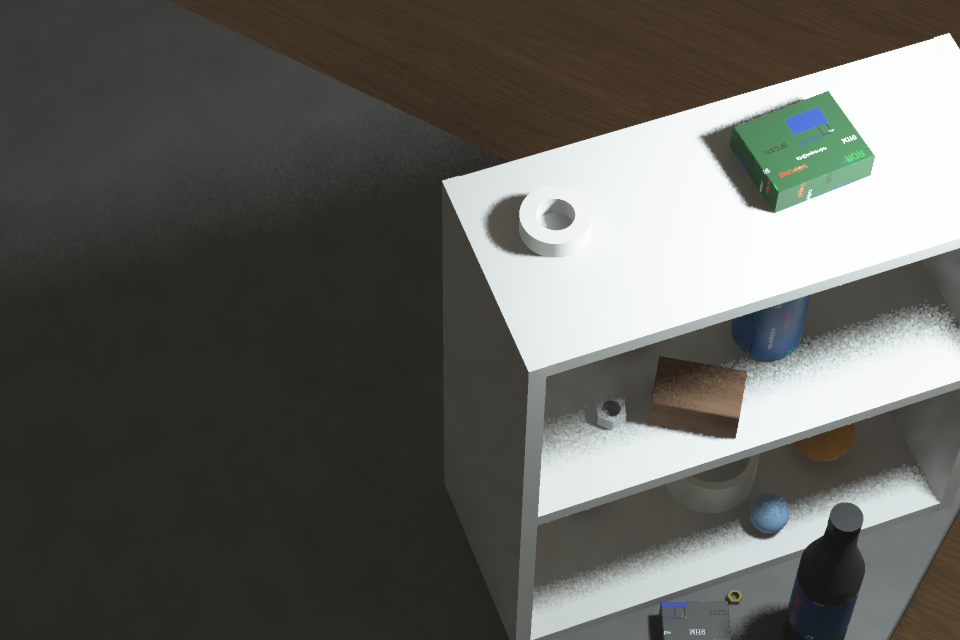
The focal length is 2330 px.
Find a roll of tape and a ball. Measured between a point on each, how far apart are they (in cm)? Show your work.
Roll of tape: at (555, 238), depth ≈ 188.9 cm
Ball: at (769, 512), depth ≈ 228.9 cm
Offset across the image ≈ 33.8 cm
Depth offset = 228.9 − 188.9 = 40.0 cm
Straight-line distance = √(offset across the image² + depth offset²) = √(33.8² + 40.0²) = 52.4 cm
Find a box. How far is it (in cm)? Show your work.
Location: (801, 151)
Edges: (747, 172), (855, 130)
Span in pixels = √((855 − 747)² + (172 − 130)²) = 116 px
Real span ≈ 9.7 cm
Distance = focal length × real span / span in pixels = 2330 × 9.7 / 116 = 194.8 cm
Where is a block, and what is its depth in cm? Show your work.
Location: (697, 397)
Edges: (653, 389), (741, 405)
Span in pixels = √((741 − 653)² + (405 − 389)²) = 89 px
Real span ≈ 7.9 cm
Distance = focal length × real span / span in pixels = 2330 × 7.9 / 89 = 206.8 cm
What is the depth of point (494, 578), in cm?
225.0
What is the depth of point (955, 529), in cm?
312.6
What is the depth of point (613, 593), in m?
2.280
